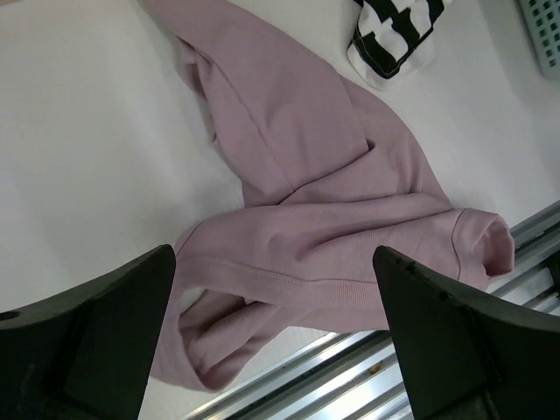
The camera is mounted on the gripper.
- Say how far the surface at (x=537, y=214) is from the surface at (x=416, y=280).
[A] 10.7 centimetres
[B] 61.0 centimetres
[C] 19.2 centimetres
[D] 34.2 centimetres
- D
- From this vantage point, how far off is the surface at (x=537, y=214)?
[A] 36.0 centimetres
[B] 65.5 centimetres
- A
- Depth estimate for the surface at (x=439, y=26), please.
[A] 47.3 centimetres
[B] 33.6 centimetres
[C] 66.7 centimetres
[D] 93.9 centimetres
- B
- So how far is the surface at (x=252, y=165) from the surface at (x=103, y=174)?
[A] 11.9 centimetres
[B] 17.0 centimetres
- A
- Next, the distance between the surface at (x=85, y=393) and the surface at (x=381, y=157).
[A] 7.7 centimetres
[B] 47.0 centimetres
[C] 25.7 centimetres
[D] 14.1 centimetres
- C
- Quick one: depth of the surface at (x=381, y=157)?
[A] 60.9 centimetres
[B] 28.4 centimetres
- B
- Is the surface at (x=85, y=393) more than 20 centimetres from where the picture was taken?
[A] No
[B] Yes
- A
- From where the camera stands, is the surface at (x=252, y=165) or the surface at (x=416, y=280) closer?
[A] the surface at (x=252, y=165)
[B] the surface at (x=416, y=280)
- B
